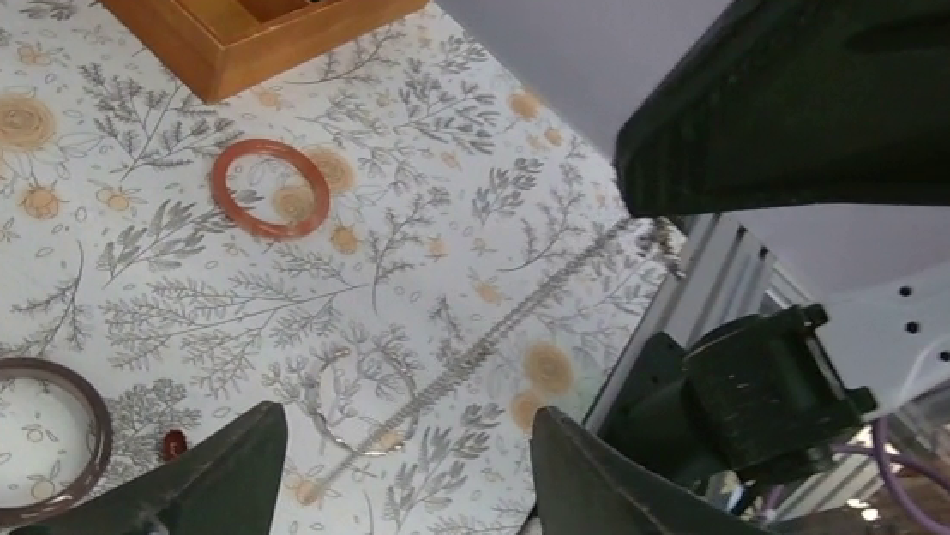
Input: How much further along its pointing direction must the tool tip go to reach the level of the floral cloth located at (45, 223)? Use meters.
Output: 0.19 m.
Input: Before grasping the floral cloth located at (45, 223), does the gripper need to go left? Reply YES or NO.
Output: YES.
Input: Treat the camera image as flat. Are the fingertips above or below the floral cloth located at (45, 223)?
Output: Below.
